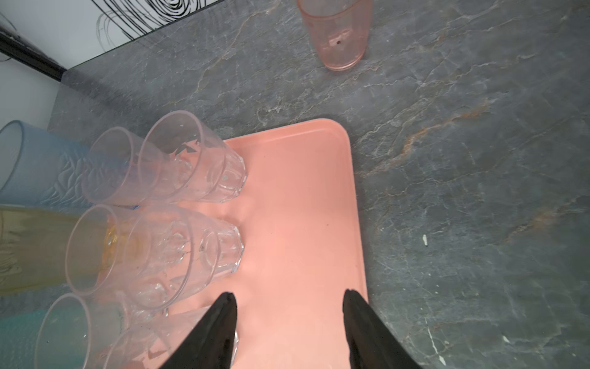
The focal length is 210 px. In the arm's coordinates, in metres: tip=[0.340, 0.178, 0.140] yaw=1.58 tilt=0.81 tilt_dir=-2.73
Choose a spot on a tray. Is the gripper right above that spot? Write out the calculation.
Tray: at (293, 213)
Going straight down, the gripper lands at: (334, 268)
Gap right in the picture ~ -0.043 m
Gap up in the picture ~ 0.054 m
Picture right, in the arm's axes = (cos(yaw), sin(yaw)) = (cos(1.58), sin(1.58)) = (-0.009, 1.000)
Picture up, in the arm's axes = (-sin(yaw), cos(yaw)) = (-1.000, -0.009)
Move = gap right * picture right + gap up * picture up = -0.043 * (-0.009, 1.000) + 0.054 * (-1.000, -0.009) = (-0.054, -0.043) m
Goal = tip + move = (0.340, 0.178) + (-0.054, -0.043) = (0.286, 0.135) m
Distance to move = sqrt((-0.054)**2 + (-0.043)**2) = 0.069 m
Lined up (within 0.02 m)? 0.069 >= 0.02, so no
